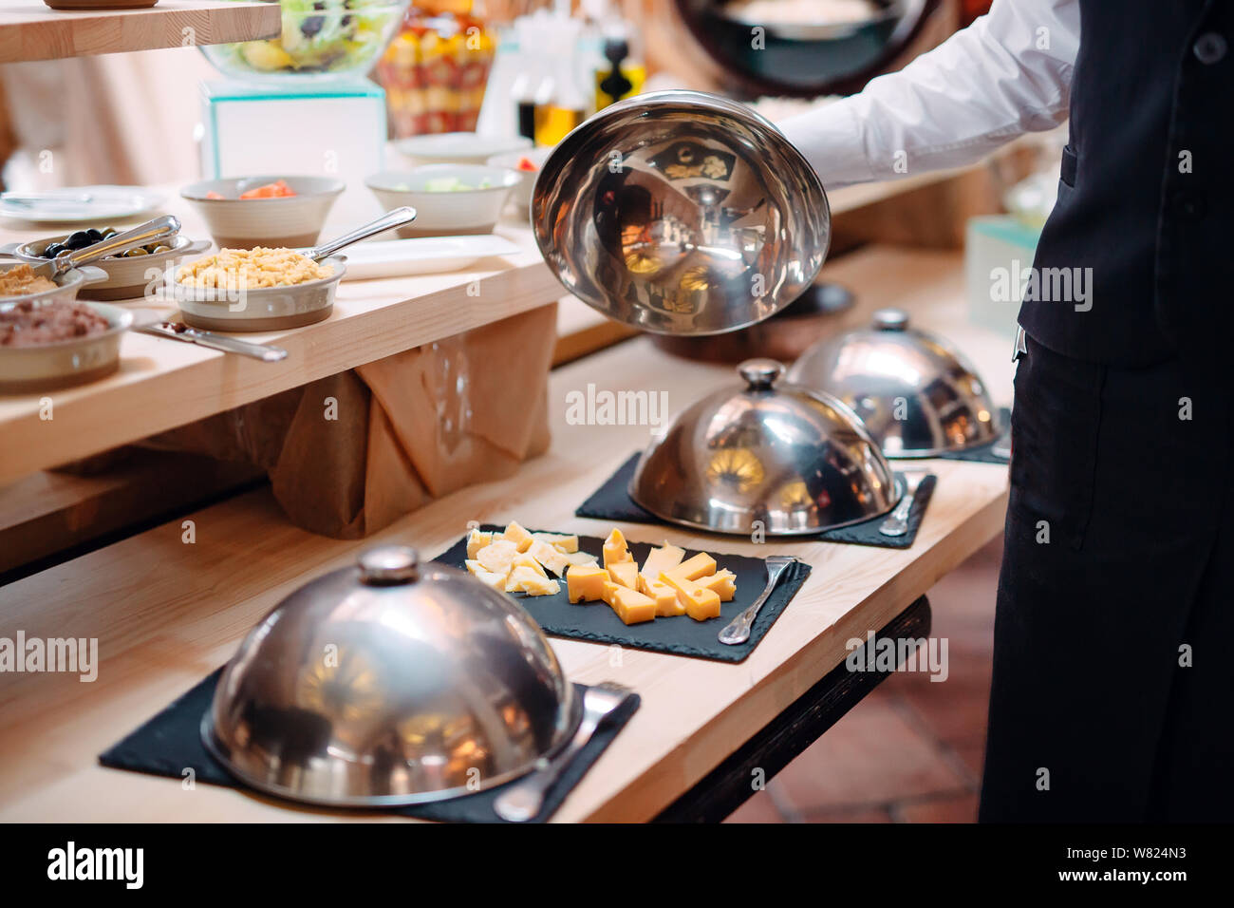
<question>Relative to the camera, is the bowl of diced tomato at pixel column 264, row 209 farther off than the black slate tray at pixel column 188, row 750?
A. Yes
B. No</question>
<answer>A. Yes</answer>
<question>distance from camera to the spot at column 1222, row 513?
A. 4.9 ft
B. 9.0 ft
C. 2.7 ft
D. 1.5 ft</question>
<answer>A. 4.9 ft</answer>
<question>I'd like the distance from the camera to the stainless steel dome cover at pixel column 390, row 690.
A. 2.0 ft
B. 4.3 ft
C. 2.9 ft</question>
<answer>B. 4.3 ft</answer>
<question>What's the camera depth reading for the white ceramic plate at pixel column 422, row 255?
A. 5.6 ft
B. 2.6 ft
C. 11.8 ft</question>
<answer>A. 5.6 ft</answer>
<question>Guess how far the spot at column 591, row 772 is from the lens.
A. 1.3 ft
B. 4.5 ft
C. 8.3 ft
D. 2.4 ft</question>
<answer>B. 4.5 ft</answer>
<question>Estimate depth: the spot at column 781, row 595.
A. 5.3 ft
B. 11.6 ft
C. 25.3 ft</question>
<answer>A. 5.3 ft</answer>
